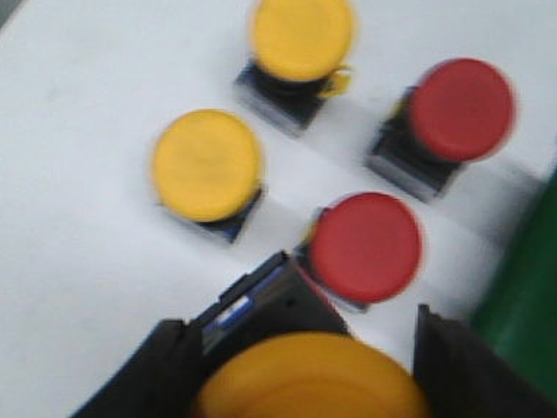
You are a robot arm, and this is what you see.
**Question:** How far from the camera would you say the yellow button located at (206, 167) is? Reply in plain English.
**Answer:** 235 millimeters.

**Question:** Give the depth of the red button located at (460, 113) relative to the camera. Reply in plain English.
**Answer:** Somewhere near 247 millimeters.

**Question:** Grasp planning: width of the yellow button located at (206, 167)? Reply in plain English.
**Answer:** roughly 36 millimeters

